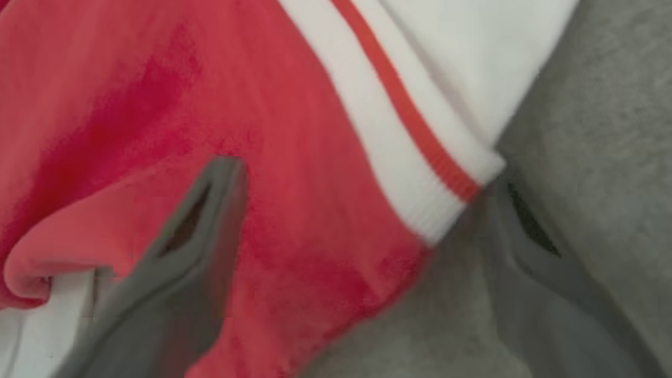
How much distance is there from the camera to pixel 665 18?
0.09m

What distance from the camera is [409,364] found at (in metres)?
0.12

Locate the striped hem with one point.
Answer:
(336, 51)

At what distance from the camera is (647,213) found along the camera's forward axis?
93 millimetres

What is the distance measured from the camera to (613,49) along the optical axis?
9.9cm

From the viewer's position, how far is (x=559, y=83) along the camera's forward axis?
0.11 m
